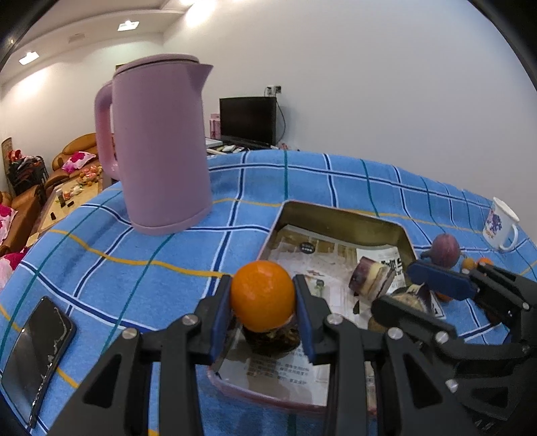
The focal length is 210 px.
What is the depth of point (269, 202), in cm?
32.7
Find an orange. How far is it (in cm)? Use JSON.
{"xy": [261, 295], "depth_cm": 9.6}
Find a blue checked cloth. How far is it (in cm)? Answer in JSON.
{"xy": [112, 277], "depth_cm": 17.9}
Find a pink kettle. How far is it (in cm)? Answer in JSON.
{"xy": [161, 168], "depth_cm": 21.4}
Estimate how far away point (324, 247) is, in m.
0.24
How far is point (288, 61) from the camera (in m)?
1.30
